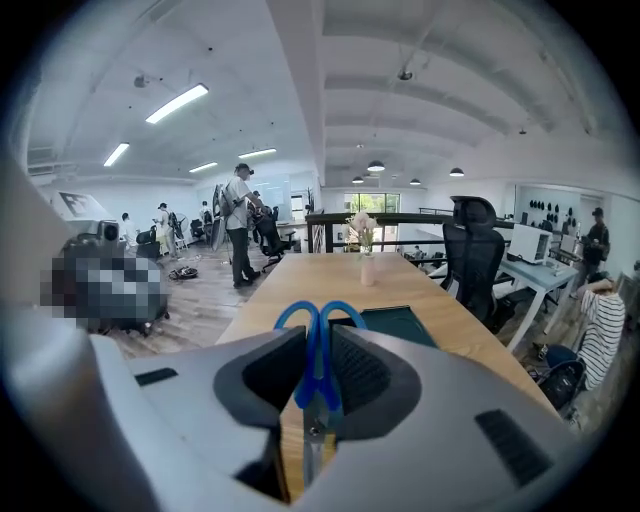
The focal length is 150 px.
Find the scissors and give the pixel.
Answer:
[318, 350]

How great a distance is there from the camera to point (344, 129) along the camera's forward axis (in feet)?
12.484

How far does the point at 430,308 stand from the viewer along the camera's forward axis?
0.432 metres

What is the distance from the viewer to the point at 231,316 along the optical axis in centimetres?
150.6

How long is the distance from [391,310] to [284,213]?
548.6cm

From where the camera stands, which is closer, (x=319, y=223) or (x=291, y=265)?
(x=291, y=265)

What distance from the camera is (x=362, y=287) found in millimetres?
604

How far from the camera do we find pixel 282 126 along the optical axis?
3657mm

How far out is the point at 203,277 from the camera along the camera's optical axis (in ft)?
8.040

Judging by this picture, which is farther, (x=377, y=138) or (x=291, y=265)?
(x=377, y=138)

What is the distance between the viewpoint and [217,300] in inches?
70.07

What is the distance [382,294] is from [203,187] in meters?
7.151

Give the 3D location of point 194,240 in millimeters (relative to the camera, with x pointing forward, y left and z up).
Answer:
(5426, 5363, 561)

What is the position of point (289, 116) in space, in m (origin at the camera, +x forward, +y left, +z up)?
(3.226, 0.797, 3.723)

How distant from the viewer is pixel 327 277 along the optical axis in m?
0.708

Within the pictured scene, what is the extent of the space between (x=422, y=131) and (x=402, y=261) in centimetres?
540.9

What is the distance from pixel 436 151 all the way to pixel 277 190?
6.433 m

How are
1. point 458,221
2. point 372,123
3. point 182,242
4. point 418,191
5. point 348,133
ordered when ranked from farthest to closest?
point 418,191 > point 182,242 > point 348,133 > point 372,123 > point 458,221
